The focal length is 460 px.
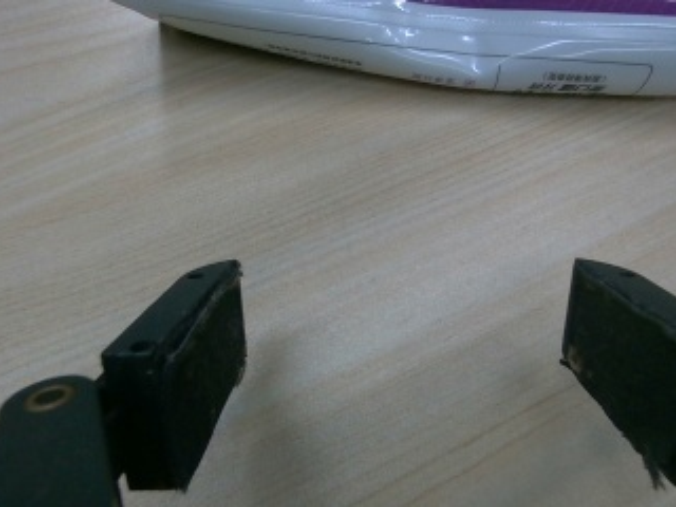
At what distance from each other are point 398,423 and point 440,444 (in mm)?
11

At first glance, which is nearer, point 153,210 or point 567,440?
point 567,440

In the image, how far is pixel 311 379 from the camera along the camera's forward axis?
0.11 meters

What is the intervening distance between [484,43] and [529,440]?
0.12m

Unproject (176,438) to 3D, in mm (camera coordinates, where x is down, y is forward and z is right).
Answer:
(26, 65, -22)

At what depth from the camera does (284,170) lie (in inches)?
5.52

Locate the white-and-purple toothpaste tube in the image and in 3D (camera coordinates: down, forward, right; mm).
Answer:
(472,34), at (-69, 140, 42)

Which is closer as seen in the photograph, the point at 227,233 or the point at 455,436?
the point at 455,436

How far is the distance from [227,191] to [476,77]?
8.8 cm

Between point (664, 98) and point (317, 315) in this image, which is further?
point (664, 98)

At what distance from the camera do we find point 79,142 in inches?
5.89

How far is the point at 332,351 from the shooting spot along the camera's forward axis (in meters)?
0.12

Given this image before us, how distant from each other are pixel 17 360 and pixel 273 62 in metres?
0.12

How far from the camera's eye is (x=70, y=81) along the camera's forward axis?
162 millimetres

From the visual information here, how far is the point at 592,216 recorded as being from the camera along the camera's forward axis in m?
0.13

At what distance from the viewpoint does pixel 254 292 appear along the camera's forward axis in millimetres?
124

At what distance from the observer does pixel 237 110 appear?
15.3cm

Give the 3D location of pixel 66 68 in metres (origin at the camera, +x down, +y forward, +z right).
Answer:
(-0.064, 0.164, -0.094)
